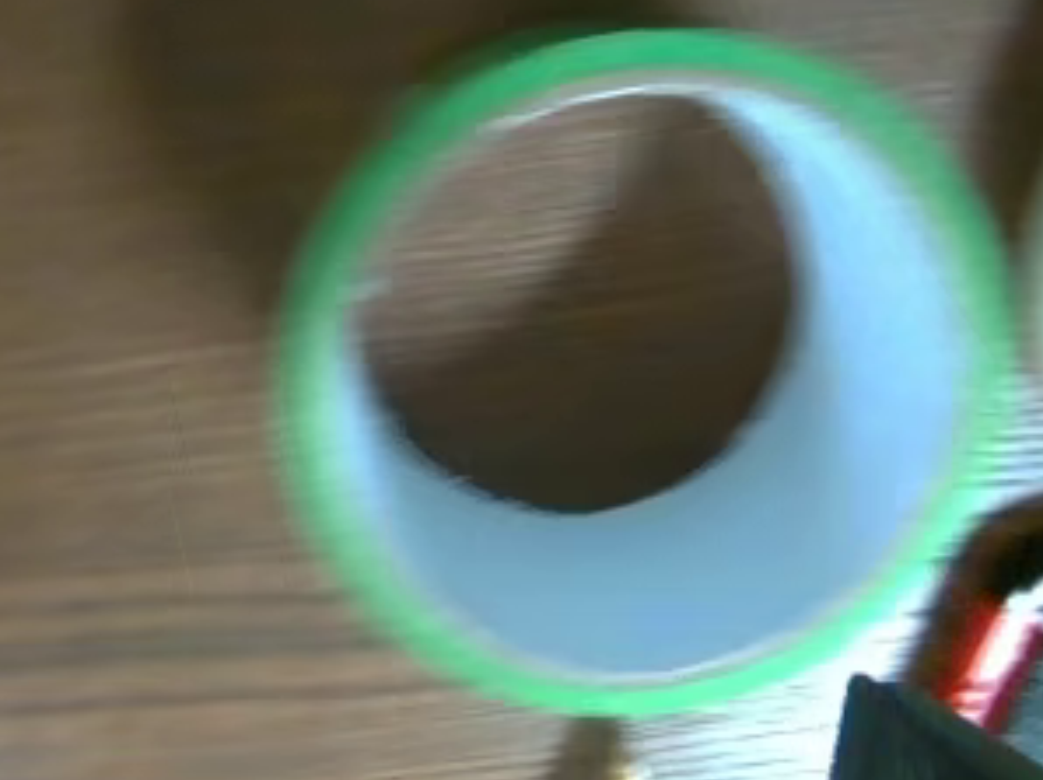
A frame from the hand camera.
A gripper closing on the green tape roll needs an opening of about 0.090m.
